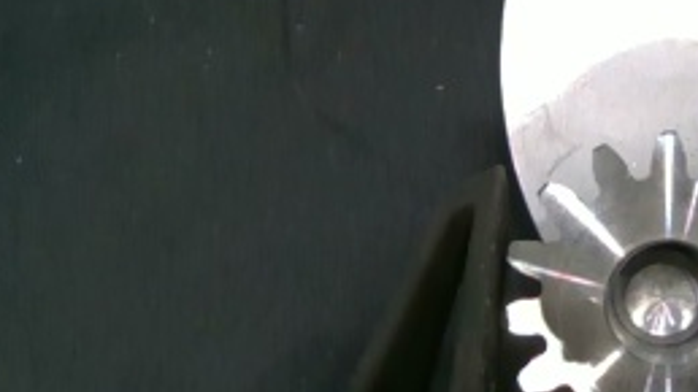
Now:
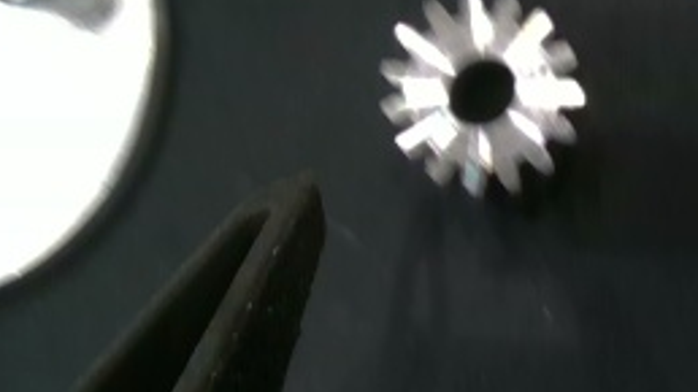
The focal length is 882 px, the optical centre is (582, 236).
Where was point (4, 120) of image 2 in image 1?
out of view
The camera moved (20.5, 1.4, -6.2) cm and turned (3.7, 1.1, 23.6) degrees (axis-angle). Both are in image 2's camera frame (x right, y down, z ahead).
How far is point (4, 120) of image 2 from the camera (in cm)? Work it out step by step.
In image 1: out of view, so can't triangulate
Estimated depth ~ 20.8 cm
